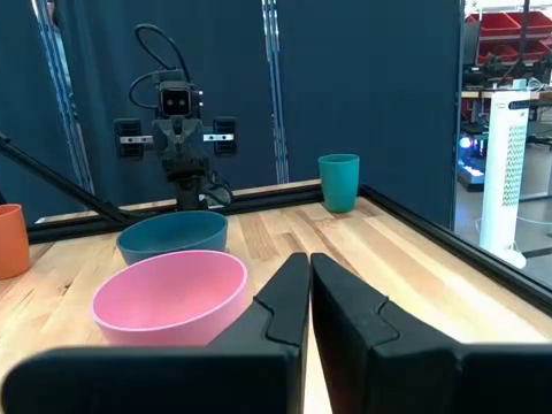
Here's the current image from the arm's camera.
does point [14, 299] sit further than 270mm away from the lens Yes
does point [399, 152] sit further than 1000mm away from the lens Yes
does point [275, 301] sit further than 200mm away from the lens No
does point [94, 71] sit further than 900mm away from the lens Yes
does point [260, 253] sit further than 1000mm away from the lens No
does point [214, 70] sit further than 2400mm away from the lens No
